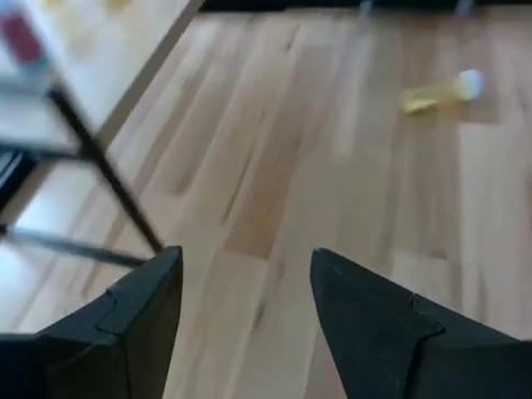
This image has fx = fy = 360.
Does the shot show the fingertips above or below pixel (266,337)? above
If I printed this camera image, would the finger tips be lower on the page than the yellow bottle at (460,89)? yes
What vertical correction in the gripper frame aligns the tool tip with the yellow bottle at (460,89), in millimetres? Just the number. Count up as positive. +42
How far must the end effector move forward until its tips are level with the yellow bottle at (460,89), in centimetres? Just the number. 24.1
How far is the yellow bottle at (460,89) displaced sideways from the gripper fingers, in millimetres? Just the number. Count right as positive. +205
